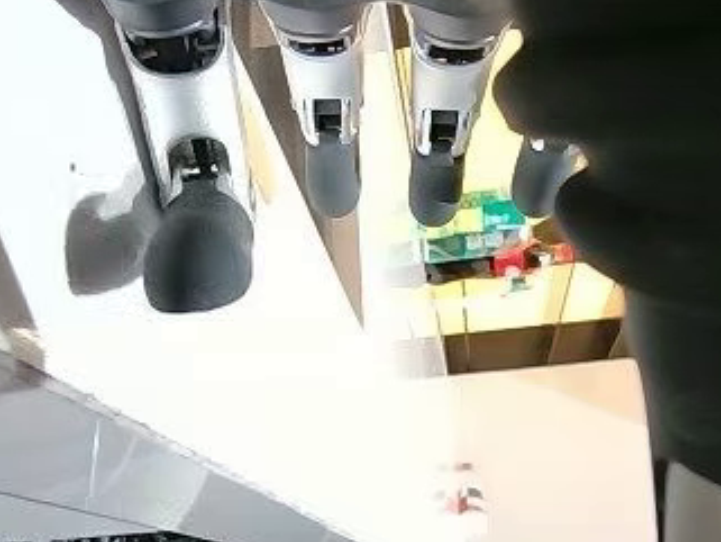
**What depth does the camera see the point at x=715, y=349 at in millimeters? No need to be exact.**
Approximately 63 mm

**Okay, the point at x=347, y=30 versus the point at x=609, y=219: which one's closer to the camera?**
The point at x=609, y=219

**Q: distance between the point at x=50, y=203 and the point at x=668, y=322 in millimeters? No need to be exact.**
Approximately 77 mm

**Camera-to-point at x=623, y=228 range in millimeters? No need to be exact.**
Approximately 63 mm

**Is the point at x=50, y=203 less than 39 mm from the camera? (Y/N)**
N

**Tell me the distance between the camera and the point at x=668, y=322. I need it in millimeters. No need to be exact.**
Approximately 66 mm

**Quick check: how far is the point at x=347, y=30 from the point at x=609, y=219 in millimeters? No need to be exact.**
Approximately 90 mm

